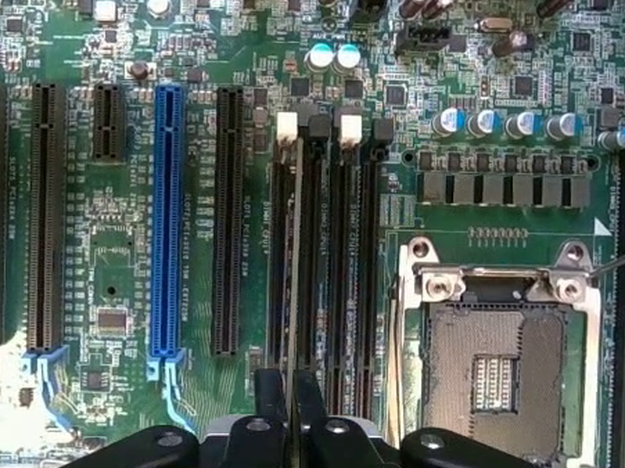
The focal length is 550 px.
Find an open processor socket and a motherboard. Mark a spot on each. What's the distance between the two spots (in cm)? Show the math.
Open processor socket: pixel (492, 360), depth ≈ 19.2 cm
Motherboard: pixel (121, 299), depth ≈ 19.0 cm
Offset in the image plane ≈ 13.3 cm
Depth offset = 19.2 - 19.0 = 0.2 cm
Straight-line distance = sqrt(offset in the image plane^2 + depth offset^2) = sqrt(13.3^2 + 0.2^2) = 13.3 cm
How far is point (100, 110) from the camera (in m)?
0.18
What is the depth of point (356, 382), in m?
0.19
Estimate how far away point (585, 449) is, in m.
0.19
